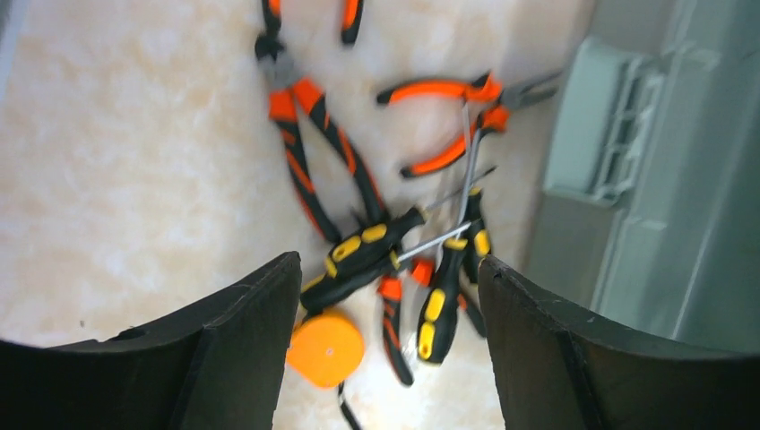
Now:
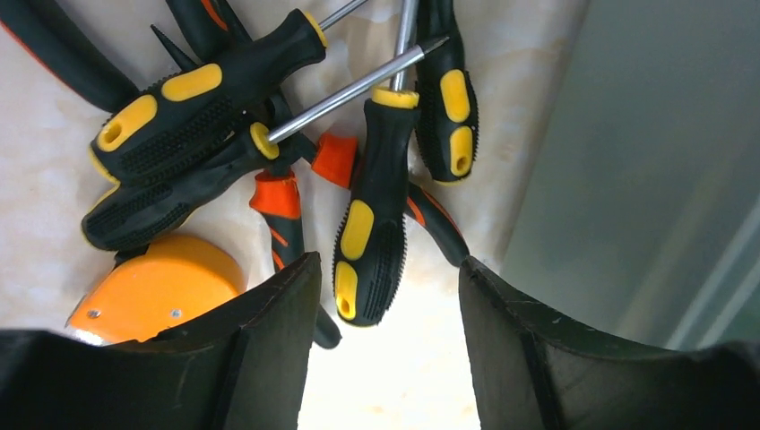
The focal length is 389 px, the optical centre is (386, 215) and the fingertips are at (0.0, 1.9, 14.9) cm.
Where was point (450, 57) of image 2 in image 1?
[479, 227]
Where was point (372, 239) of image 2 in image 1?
[443, 310]
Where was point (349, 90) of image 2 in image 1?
[434, 240]
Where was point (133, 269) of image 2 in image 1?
[314, 322]
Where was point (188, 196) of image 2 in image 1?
[356, 284]
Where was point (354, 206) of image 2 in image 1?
[435, 291]
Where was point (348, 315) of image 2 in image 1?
[425, 356]
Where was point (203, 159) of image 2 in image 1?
[369, 265]
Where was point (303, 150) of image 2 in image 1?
[406, 268]
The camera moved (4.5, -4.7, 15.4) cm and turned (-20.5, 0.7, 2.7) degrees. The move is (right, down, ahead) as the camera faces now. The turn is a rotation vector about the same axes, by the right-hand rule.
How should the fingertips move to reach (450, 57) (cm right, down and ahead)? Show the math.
In image 1: (479, 227)
Lens distortion: small
Corrected for the turn = (479, 227) rotated by (20.5, -0.7, -2.7) degrees = (476, 79)
Disparity in x = 476 − 450 = 26 px
Pixels from centre = 476 − 386 = 90 px
Depth = (focal length × move right − pixels from centre × move ahead) ÷ disparity = (389 × 4.5 − 90 × 15.4) ÷ 26 = (1750.5 − 1386) ÷ 26 = 364.5 ÷ 26 = 14.0 cm
Right of the camera = (x − centre x) × depth ÷ focal length = (450 − 386) × 14.0 ÷ 389 = 2.3 cm
Down from the camera = (y − centre y) × depth ÷ focal length = (57 − 215) × 14.0 ÷ 389 = -5.7 cm
From the fingertips = (right, down, depth) − fingertips = (2.3, -5.7, 14.0) − (0.0, 1.9, 14.9) = (2.3, -7.6, -0.9) cm
Between the fingers? no
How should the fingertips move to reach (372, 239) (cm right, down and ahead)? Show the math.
In image 1: (443, 310)
Lens distortion: small
Corrected for the turn = (443, 310) rotated by (20.5, -0.7, -2.7) degrees = (438, 166)
Disparity in y = 166 − 239 = -73 px
Pixels from centre = 166 − 215 = -49 px
Depth = (focal length × move down − pixels from centre × move ahead) ÷ disparity = (389 × (-4.7) − (-49) × 15.4) ÷ (-73) = (-1828.3 − (-754.6)) ÷ (-73) = -1073.7 ÷ (-73) = 14.7 cm
Right of the camera = (x − centre x) × depth ÷ focal length = (372 − 386) × 14.7 ÷ 389 = -0.5 cm
Down from the camera = (y − centre y) × depth ÷ focal length = (239 − 215) × 14.7 ÷ 389 = 0.9 cm
From the fingertips = (right, down, depth) − fingertips = (-0.5, 0.9, 14.7) − (0.0, 1.9, 14.9) = (-0.5, -1.0, -0.2) cm
Between the fingers? maybe
